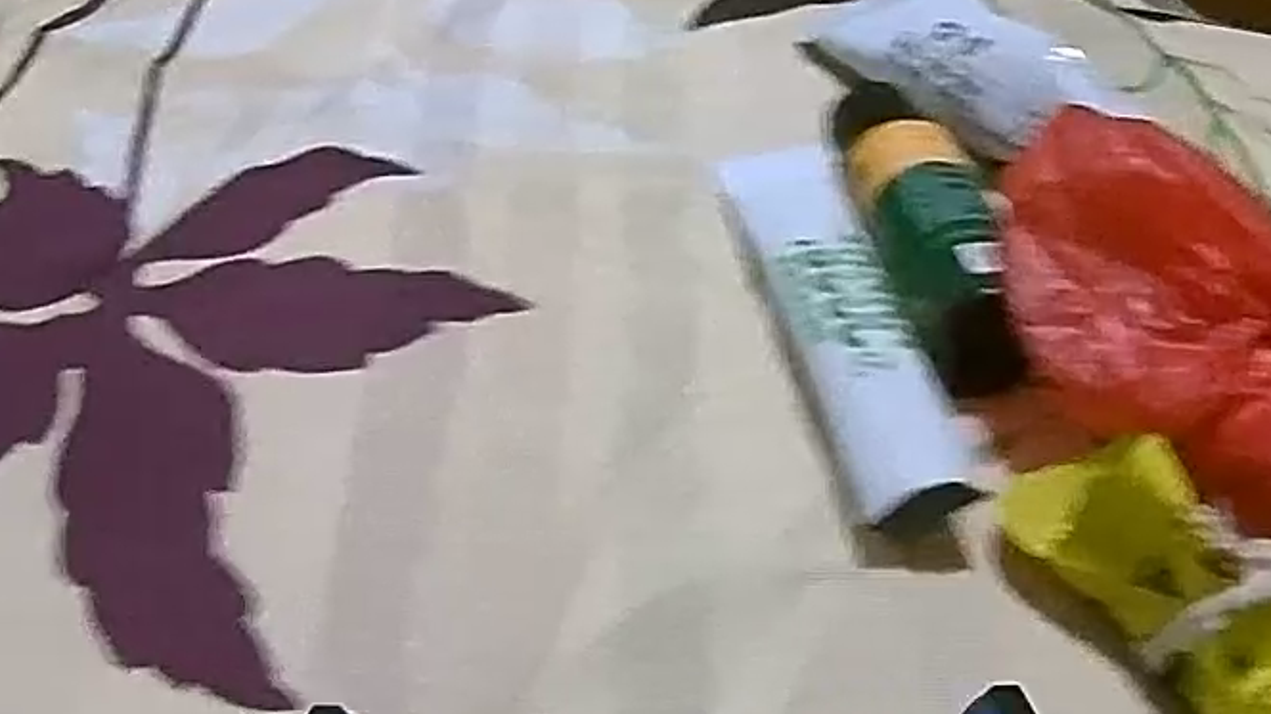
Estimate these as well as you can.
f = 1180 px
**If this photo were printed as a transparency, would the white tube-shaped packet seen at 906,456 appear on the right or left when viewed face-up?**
right

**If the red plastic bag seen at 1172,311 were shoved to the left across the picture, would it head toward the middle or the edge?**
the middle

